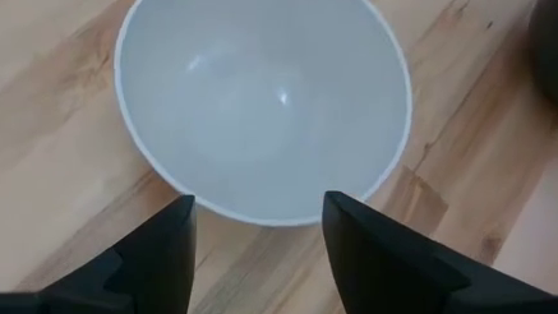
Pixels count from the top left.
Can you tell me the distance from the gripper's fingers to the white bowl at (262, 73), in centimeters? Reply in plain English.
I'd put it at 17.6 cm.
